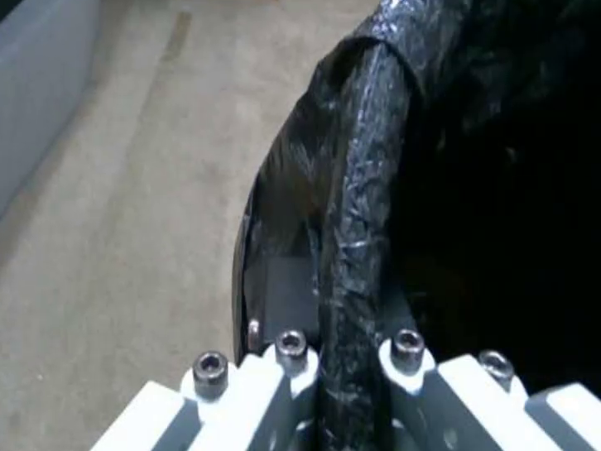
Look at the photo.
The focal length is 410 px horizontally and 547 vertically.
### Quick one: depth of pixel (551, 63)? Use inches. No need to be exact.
7 in.

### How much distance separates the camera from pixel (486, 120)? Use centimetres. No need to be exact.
18 cm.

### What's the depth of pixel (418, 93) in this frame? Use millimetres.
111 mm.

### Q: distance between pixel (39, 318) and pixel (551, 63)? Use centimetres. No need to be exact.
59 cm.

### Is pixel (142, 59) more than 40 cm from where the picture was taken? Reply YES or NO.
YES.

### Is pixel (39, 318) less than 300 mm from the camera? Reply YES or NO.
NO.

